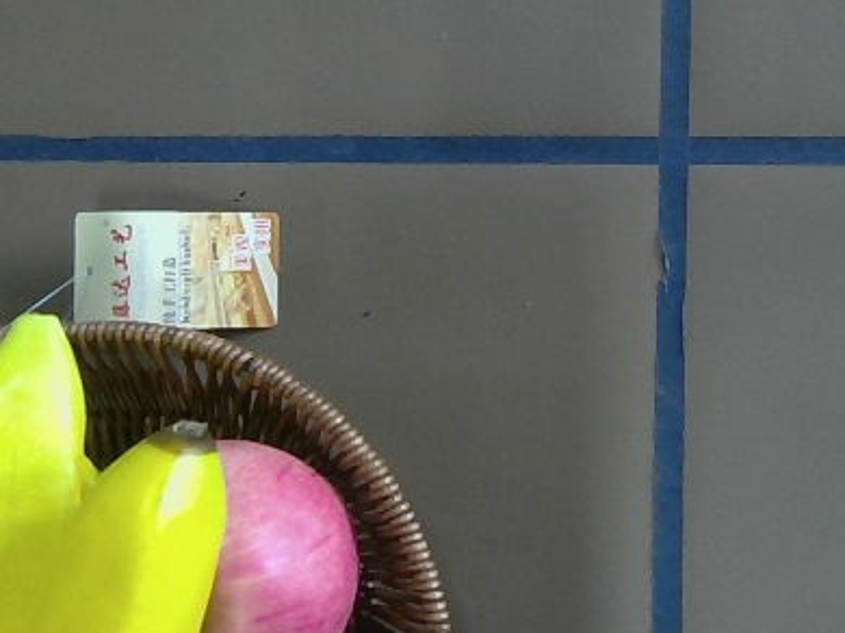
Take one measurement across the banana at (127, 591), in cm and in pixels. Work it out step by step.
Actual span ~ 3.9 cm
Edges: (55, 571), (203, 613)
Span in pixels = sqrt((203 - 55)**2 + (613 - 571)**2) = 154 px
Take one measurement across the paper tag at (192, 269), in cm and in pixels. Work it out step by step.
Actual span ~ 7.2 cm
Edges: (74, 269), (278, 269)
Span in pixels = 278 - 74 = 204 px
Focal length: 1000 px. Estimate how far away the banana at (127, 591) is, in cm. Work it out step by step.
Distance = focal length * actual span / span in pixels = 1000 * 3.9 / 154 = 25.3 cm
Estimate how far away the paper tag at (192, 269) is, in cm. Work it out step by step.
Distance = focal length * actual span / span in pixels = 1000 * 7.2 / 204 = 35.3 cm
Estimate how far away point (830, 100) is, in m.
0.346
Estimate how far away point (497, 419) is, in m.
0.357
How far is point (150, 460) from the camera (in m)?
0.259
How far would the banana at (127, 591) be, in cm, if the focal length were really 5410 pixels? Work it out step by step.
Distance = focal length * actual span / span in pixels = 5410 * 3.9 / 154 = 137.0 cm
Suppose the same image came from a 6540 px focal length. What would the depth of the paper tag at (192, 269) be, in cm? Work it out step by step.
Distance = focal length * actual span / span in pixels = 6540 * 7.2 / 204 = 230.8 cm
